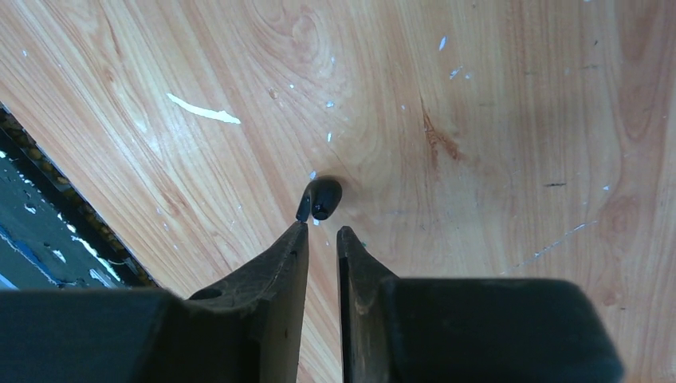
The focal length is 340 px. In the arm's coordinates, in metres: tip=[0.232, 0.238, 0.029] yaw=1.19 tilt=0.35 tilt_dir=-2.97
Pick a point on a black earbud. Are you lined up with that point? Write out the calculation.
Black earbud: pixel (322, 195)
Going straight down, the gripper lands at: (322, 225)
Gap right in the picture ≈ -0.001 m
Gap up in the picture ≈ 0.014 m
Picture right, in the arm's axes = (cos(yaw), sin(yaw)) = (cos(1.19), sin(1.19)) = (0.372, 0.928)
Picture up, in the arm's axes = (-sin(yaw), cos(yaw)) = (-0.928, 0.372)
Move = gap right · picture right + gap up · picture up = -0.001 · (0.372, 0.928) + 0.014 · (-0.928, 0.372) = (-0.013, 0.004) m
Target = tip + move = (0.232, 0.238) + (-0.013, 0.004) = (0.219, 0.242) m
Length of the move = √((-0.013)² + 0.004²) = 0.014 m
Lined up (within 0.02 m)? 0.014 < 0.02, so yes
